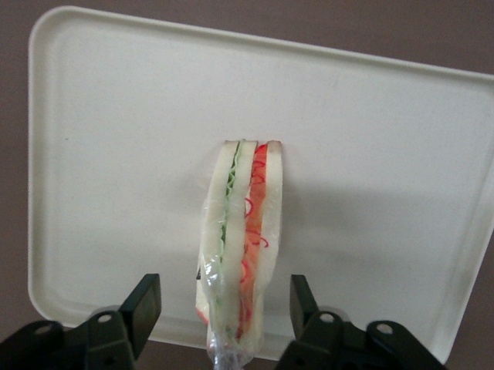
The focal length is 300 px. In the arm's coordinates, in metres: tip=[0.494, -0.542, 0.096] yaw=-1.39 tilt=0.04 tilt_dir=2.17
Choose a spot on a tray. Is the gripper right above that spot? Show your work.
Tray: at (137, 99)
Where the gripper would land: (228, 275)
Error right in the image ≈ -0.078 m
Error up in the image ≈ 0.109 m
Image right, in the arm's axes = (cos(yaw), sin(yaw)) = (cos(-1.39), sin(-1.39)) = (0.180, -0.984)
Image up, in the arm's axes = (-sin(yaw), cos(yaw)) = (0.984, 0.180)
Move = error right × image right + error up × image up = -0.078 × (0.180, -0.984) + 0.109 × (0.984, 0.180) = (0.093, 0.096) m
Target = tip + move = (0.494, -0.542) + (0.093, 0.096) = (0.587, -0.446) m
Length of the move = √(0.093² + 0.096²) = 0.134 m
Lined up (within 0.02 m)? 0.134 ≥ 0.02, so no
